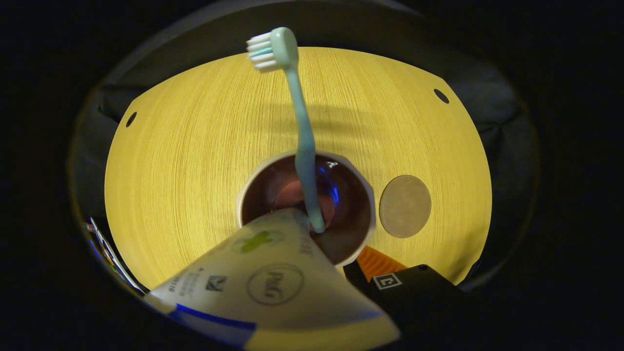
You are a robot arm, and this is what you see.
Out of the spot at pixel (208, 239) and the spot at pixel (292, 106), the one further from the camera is the spot at pixel (292, 106).
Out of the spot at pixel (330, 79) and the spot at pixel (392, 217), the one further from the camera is the spot at pixel (330, 79).
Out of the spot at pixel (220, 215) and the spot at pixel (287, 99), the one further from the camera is the spot at pixel (287, 99).
